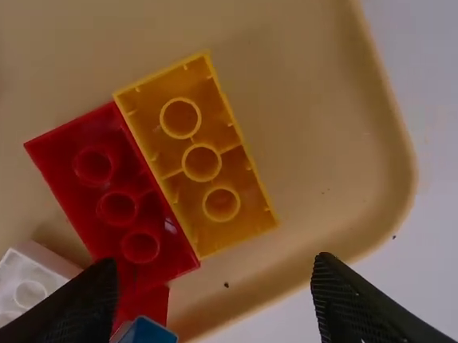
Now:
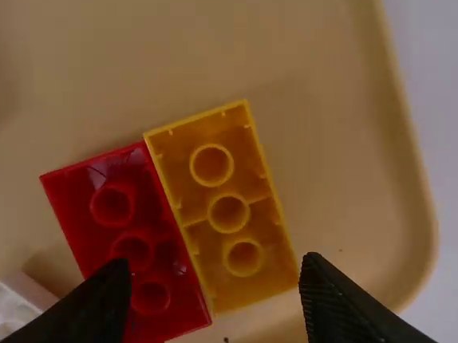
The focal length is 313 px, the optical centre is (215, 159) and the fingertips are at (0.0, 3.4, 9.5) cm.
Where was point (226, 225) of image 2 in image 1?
[201, 175]
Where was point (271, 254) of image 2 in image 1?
[246, 199]
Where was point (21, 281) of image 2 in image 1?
[32, 248]
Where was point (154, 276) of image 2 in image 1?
[141, 228]
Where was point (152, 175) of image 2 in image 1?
[126, 132]
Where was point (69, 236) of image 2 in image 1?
[59, 198]
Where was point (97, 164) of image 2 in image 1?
[76, 127]
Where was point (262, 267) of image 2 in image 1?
[239, 212]
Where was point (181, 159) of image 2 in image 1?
[153, 115]
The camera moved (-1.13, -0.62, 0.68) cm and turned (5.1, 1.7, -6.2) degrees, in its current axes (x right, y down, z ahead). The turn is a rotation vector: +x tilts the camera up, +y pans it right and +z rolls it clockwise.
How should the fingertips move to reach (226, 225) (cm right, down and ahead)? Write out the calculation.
Match in image 1: (201, 175)
Lens distortion: small
Corrected for the turn = (201, 175) rotated by (-5.1, -1.7, 6.2) degrees = (188, 201)
Shift in x = 188 - 226 = -38 px
Pixels from centre = 188 - 215 = -27 px
Depth = (focal length * move right - pixels from centre * move ahead) / shift = (313 * (-1.13) - (-27) * 0.68) / (-38) = (-353.69 - (-18.36)) / (-38) = -335.33 / (-38) = 8.8 cm
Right of the camera = (x - centre x) * depth / focal length = (226 - 215) * 8.8 / 313 = 0.3 cm
Down from the camera = (y - centre y) * depth / focal length = (225 - 159) * 8.8 / 313 = 1.9 cm
From the fingertips = (right, down, depth) - fingertips = (0.3, 1.9, 8.8) - (0.0, 3.4, 9.5) = (0.3, -1.5, -0.7) cm
Would the fingertips close on that exact spot? maybe
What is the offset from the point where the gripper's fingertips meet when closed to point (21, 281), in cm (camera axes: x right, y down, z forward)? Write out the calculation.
Match in image 1: (32, 248)
Lens distortion: small
Corrected for the turn = (32, 248) rotated by (-5.1, -1.7, 6.2) degrees = (3, 259)
Shift in y = 259 - 281 = -22 px
Pixels from centre = 259 - 159 = 100 px
Depth = (focal length * move down - pixels from centre * move ahead) / shift = (313 * (-0.62) - 100 * 0.68) / (-22) = (-194.06 - 68) / (-22) = -262.06 / (-22) = 11.9 cm
Right of the camera = (x - centre x) * depth / focal length = (21 - 215) * 11.9 / 313 = -7.4 cm
Down from the camera = (y - centre y) * depth / focal length = (281 - 159) * 11.9 / 313 = 4.6 cm
From the fingertips = (right, down, depth) - fingertips = (-7.4, 4.6, 11.9) - (0.0, 3.4, 9.5) = (-7.4, 1.2, 2.4) cm
Would the fingertips close on that exact spot? no
